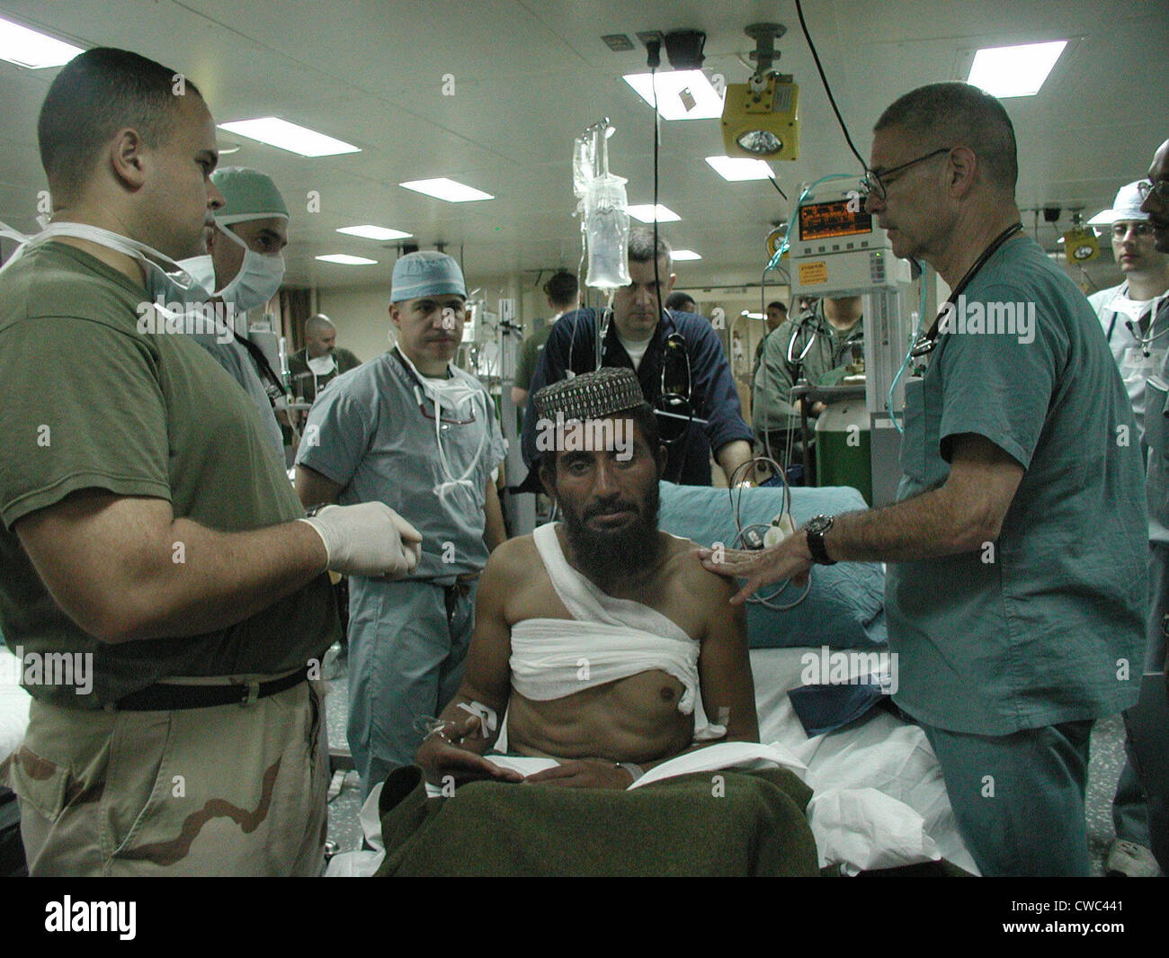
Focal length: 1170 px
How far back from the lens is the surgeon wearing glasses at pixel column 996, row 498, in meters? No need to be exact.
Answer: approximately 1.5 m
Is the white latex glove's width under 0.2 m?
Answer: yep
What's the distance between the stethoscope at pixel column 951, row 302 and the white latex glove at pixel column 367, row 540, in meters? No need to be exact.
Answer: approximately 0.8 m
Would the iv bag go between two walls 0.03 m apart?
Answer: nope
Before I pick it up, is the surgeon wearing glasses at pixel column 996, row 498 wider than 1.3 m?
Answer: nope
